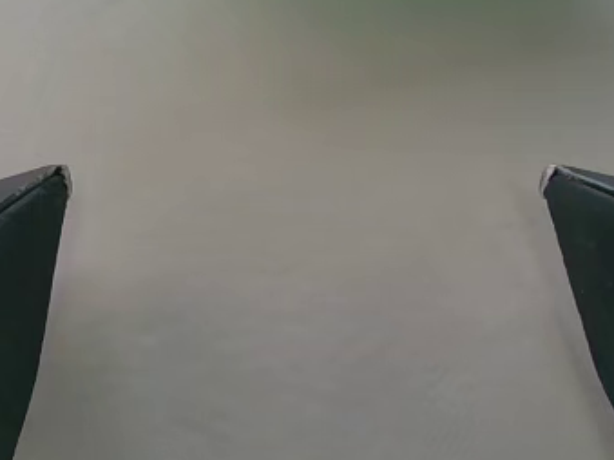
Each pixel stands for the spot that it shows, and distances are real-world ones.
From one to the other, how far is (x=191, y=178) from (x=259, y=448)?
4.7 centimetres

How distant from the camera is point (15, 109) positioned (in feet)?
0.43

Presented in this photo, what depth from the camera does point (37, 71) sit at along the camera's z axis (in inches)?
5.40

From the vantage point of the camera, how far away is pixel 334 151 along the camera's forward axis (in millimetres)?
128

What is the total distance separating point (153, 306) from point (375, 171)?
1.79 inches

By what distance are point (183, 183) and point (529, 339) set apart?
0.06 m

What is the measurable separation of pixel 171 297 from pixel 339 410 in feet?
0.10

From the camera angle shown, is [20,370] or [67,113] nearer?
[20,370]

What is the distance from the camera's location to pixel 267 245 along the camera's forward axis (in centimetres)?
11.5

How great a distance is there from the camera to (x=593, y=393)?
104 mm

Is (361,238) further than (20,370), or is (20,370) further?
(361,238)

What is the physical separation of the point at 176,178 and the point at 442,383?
5.4cm

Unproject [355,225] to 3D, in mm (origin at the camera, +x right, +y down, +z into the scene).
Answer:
(8, -1, 119)

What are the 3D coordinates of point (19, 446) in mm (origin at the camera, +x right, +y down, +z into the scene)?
(-35, 27, 88)

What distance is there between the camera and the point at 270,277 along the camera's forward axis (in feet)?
0.37

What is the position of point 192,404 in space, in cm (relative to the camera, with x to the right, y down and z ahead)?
(-1.6, 2.3, 9.9)

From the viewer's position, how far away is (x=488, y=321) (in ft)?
0.36

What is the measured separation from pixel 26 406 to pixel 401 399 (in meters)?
0.05

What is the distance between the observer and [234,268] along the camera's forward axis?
0.368ft

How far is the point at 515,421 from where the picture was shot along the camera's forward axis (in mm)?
101

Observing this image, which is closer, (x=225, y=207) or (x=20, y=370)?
(x=20, y=370)
